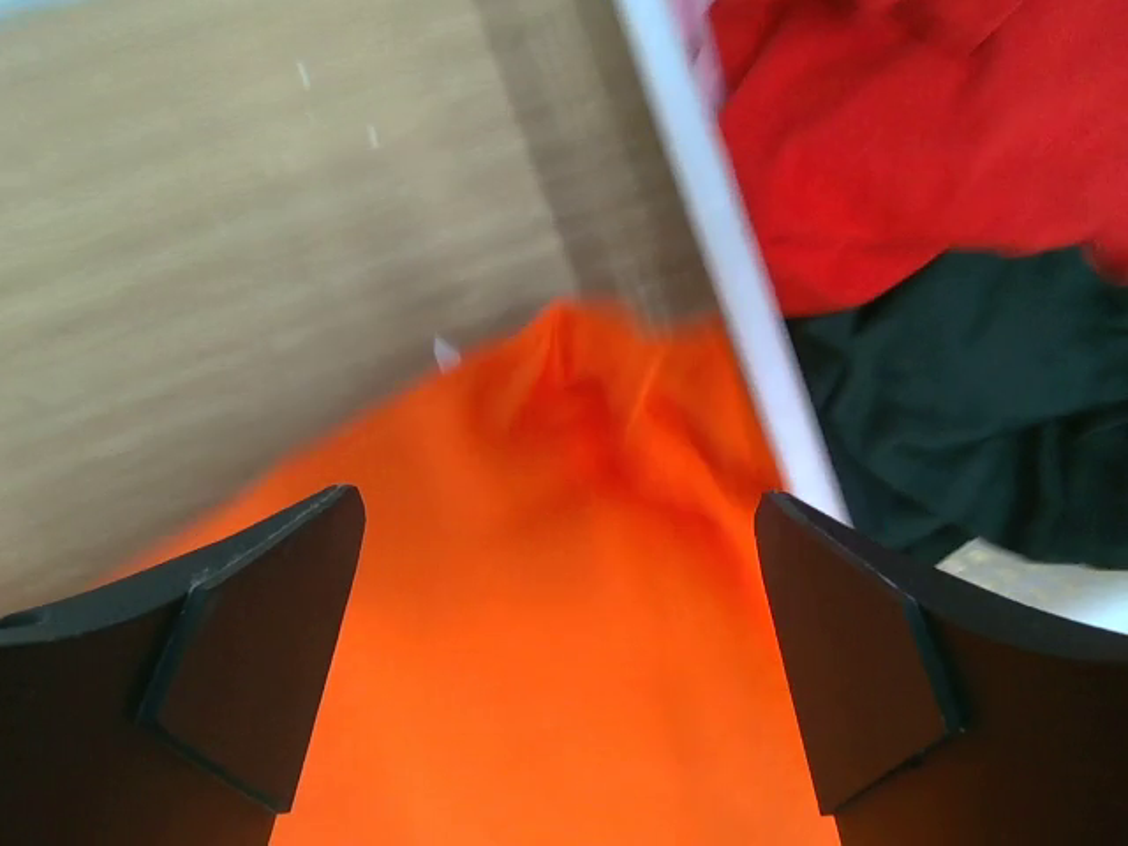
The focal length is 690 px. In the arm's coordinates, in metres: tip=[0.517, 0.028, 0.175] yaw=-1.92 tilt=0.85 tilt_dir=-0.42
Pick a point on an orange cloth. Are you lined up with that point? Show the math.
Orange cloth: pixel (557, 674)
Spot straight below the gripper: (532, 457)
Error right in the picture ≈ 0.011 m
Error up in the picture ≈ -0.090 m
Picture right, in the arm's axes = (cos(yaw), sin(yaw)) = (cos(-1.92), sin(-1.92)) = (-0.342, -0.940)
Picture up, in the arm's axes = (-sin(yaw), cos(yaw)) = (0.940, -0.342)
Move = error right × picture right + error up × picture up = 0.011 × (-0.342, -0.940) + (-0.090) × (0.940, -0.342) = (-0.088, 0.020) m
New position = tip + move = (0.517, 0.028) + (-0.088, 0.020) = (0.429, 0.048) m
Length of the move = √((-0.088)² + 0.020²) = 0.090 m
Lined up (within 0.02 m)? 0.090 ≥ 0.02, so no
